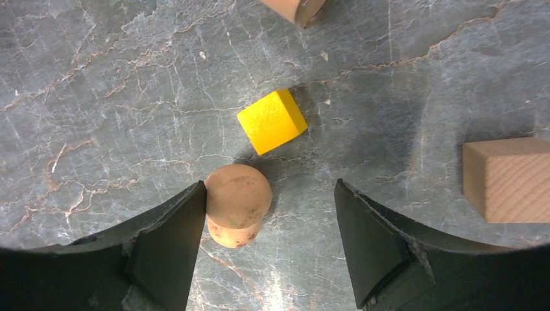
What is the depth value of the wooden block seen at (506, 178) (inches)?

about 4.5 inches

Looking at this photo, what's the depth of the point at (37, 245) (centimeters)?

about 26.2 centimeters

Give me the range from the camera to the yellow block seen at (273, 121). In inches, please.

about 5.5 inches

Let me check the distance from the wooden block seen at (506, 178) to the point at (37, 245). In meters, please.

about 0.359 meters

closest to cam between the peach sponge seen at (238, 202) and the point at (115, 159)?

the peach sponge seen at (238, 202)

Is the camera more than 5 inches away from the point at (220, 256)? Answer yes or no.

yes

